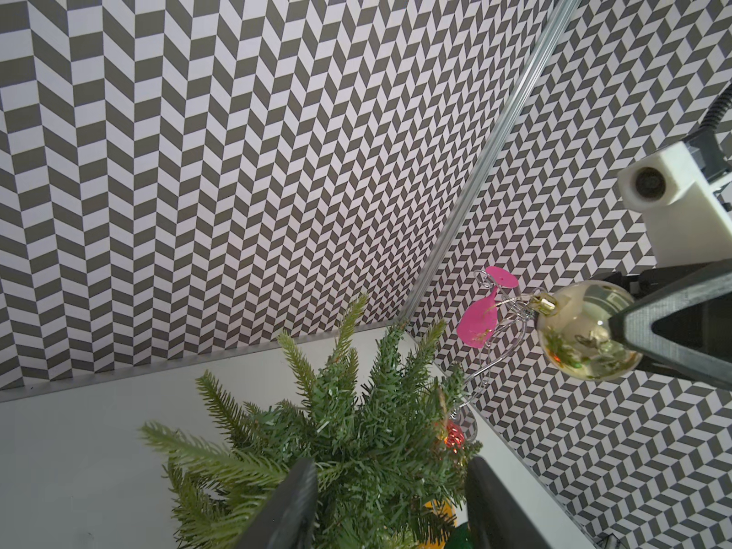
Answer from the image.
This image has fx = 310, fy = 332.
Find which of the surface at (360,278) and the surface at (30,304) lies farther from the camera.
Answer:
surface at (360,278)
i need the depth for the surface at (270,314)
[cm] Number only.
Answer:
65.7
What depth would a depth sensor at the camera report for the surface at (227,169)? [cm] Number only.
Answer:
45.4
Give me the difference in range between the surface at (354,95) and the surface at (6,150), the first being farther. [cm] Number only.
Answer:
17.0
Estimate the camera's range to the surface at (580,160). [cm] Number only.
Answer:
64.0
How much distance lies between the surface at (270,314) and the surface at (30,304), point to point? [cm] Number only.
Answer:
34.7
